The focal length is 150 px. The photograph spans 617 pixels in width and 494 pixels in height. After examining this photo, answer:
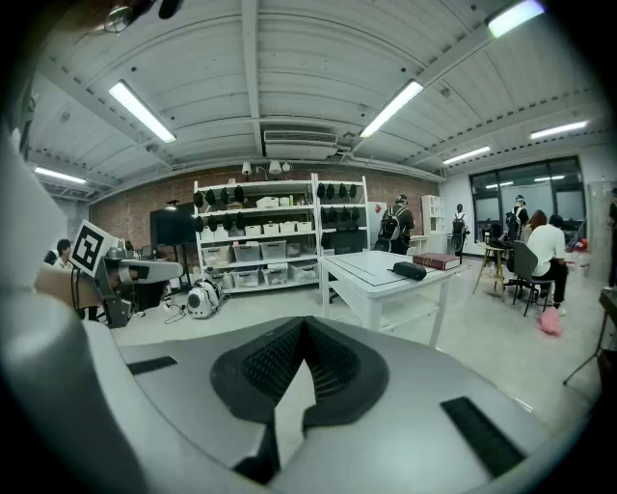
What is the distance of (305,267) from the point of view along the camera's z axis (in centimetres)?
231.0

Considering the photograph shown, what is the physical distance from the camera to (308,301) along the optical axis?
80.05 inches

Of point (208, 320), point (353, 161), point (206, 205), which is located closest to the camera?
point (208, 320)

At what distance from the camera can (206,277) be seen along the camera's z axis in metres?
2.063

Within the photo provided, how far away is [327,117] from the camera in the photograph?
1950mm

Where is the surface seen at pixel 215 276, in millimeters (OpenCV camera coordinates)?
(-1479, 518, 2076)

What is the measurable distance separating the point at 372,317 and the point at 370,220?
2464mm

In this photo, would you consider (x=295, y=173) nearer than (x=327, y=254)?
No

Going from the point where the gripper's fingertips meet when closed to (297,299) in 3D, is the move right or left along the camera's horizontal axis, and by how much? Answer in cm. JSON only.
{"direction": "left", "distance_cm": 14.9}

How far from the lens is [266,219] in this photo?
9.226ft

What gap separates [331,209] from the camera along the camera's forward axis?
2.402m

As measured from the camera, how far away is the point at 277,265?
226.7cm

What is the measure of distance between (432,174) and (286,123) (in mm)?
4210

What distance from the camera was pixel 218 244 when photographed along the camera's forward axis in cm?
239.4

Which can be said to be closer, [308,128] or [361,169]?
[308,128]

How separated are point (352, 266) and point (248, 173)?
90.97 inches

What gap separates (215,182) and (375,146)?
11.880ft

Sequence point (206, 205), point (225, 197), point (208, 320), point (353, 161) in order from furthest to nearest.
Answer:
point (353, 161) > point (206, 205) > point (225, 197) > point (208, 320)

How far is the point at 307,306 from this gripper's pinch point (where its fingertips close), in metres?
1.961

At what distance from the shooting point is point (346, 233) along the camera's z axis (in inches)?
87.00

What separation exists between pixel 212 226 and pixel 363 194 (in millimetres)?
2678

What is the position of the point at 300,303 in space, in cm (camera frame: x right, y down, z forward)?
(-10.7, 84.7, 198.6)

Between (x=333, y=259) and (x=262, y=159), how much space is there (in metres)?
2.634

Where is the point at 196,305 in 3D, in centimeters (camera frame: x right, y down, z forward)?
(-145.2, 79.7, 153.6)

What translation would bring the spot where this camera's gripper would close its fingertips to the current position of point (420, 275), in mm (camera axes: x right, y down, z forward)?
(429, 64, 350)

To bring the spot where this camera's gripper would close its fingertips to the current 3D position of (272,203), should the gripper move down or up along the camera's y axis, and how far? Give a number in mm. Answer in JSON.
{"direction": "up", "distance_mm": 701}

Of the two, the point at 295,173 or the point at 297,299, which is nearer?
the point at 297,299
